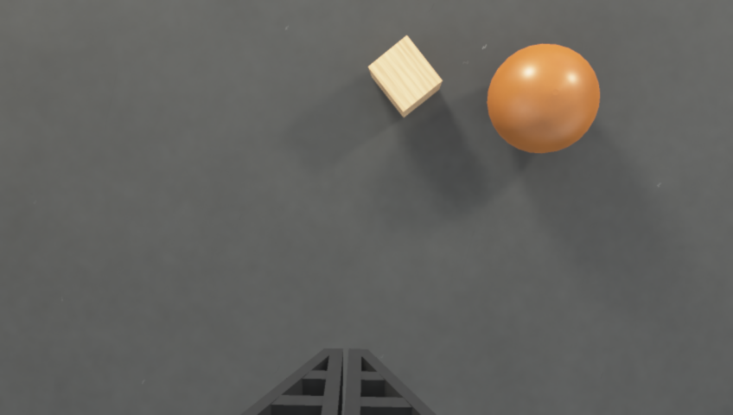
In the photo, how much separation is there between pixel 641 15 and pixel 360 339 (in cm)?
29.1

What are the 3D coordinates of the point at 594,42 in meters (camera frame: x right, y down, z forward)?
(0.153, -0.110, 0.392)

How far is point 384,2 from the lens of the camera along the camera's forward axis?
1.314 ft

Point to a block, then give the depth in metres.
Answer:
(404, 76), 0.364 metres

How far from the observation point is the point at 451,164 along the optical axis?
1.325 feet

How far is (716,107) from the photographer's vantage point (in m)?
0.390

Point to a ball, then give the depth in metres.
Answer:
(543,98), 0.333 metres

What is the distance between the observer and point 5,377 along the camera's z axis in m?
0.436

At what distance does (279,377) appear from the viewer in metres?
0.421

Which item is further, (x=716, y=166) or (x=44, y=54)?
(x=44, y=54)

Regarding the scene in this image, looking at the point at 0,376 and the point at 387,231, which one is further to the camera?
the point at 0,376

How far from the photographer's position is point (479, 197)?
404mm

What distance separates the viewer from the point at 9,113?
1.391 ft

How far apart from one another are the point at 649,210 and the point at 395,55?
0.660ft

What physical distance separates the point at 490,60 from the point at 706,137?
15.2 cm

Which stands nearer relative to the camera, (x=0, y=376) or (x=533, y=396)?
(x=533, y=396)

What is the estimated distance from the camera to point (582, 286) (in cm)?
40.3

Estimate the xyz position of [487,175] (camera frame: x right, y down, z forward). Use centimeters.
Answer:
(8.3, -2.2, 40.3)

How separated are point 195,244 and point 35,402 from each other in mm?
172
